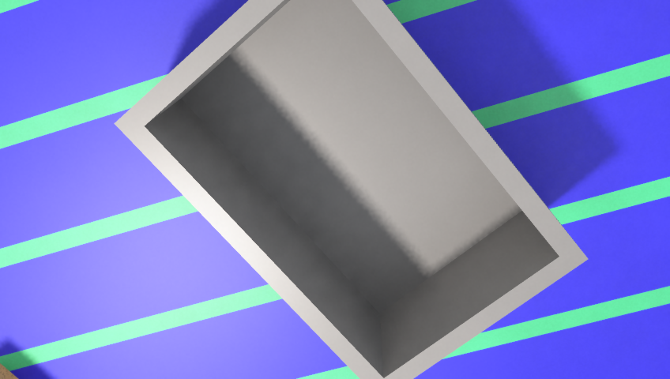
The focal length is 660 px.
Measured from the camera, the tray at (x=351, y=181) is 26.2 cm away.
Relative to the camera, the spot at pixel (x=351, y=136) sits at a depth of 25.7 cm.
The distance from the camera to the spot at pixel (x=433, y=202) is 26.4 cm.
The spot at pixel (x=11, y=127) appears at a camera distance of 26.3 cm.
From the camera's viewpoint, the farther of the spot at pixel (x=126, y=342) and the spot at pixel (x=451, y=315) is the spot at pixel (x=126, y=342).
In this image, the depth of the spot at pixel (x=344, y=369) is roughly 29.4 cm.
